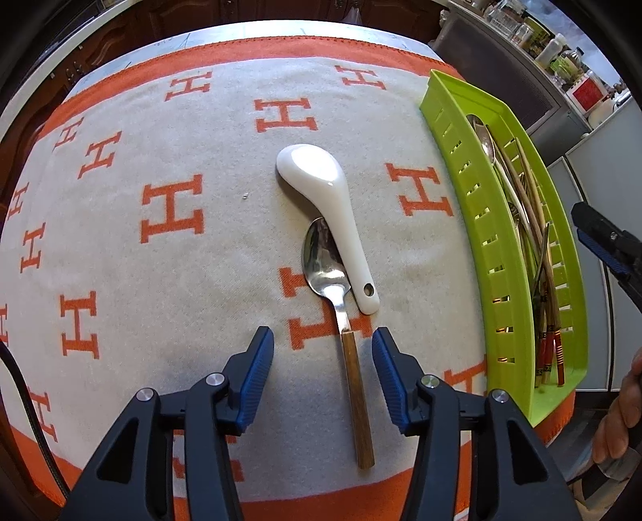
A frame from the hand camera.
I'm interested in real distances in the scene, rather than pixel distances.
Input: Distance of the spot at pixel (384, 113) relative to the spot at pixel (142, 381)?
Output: About 27.9 cm
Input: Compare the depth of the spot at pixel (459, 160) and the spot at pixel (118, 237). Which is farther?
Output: The spot at pixel (459, 160)
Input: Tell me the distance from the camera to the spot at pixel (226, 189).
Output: About 14.6 cm
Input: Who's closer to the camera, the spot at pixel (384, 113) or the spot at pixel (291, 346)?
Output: The spot at pixel (291, 346)
